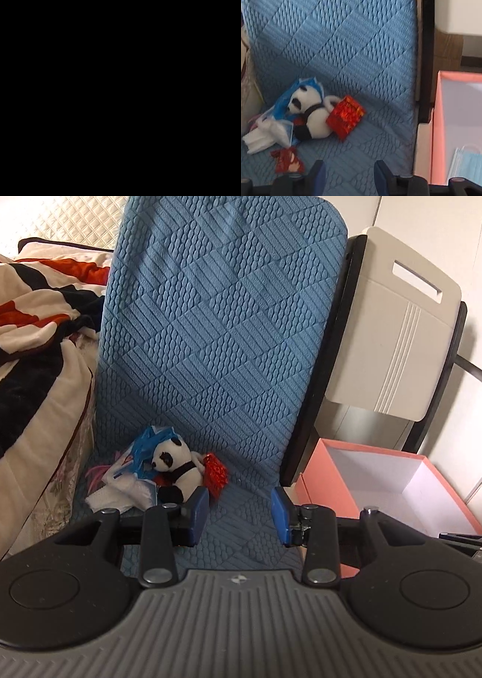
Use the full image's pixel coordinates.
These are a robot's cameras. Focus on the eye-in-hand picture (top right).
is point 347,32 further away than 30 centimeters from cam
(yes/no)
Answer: Yes
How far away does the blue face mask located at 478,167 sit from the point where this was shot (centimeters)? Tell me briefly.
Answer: Somewhere near 36.0 centimeters.
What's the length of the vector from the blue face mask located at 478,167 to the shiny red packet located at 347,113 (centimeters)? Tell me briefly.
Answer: I'd say 26.9 centimeters.
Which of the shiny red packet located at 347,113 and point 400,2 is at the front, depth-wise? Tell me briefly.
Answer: Point 400,2, I think.
